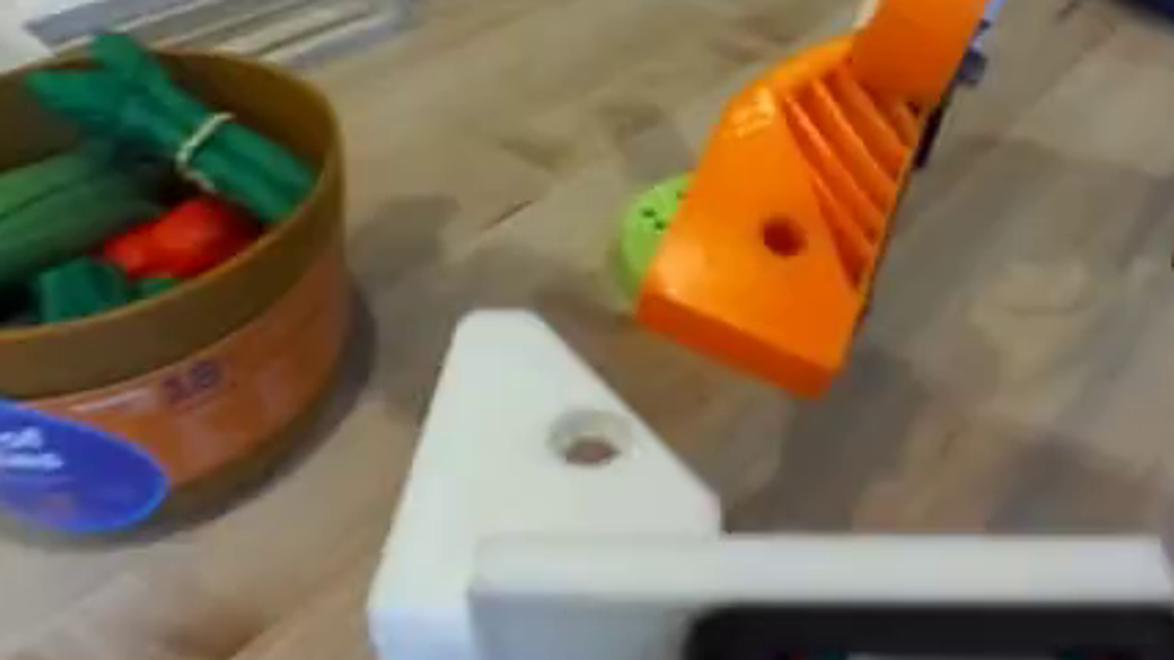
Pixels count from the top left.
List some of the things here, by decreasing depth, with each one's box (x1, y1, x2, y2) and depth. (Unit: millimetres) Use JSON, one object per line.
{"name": "green round object", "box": [619, 173, 690, 300], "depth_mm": 420}
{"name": "red toy vegetable", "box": [102, 195, 258, 278], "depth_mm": 322}

